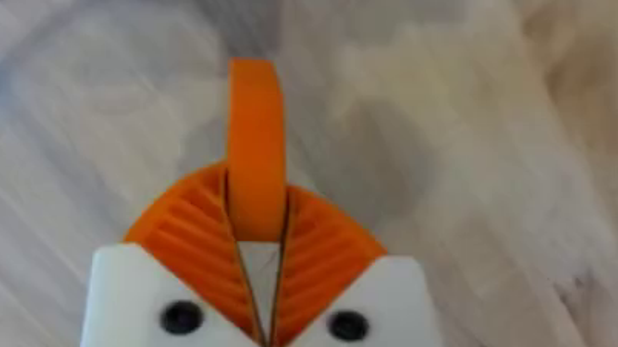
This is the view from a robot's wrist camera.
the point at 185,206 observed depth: 170 mm
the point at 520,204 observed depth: 358 mm
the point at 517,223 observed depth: 362 mm
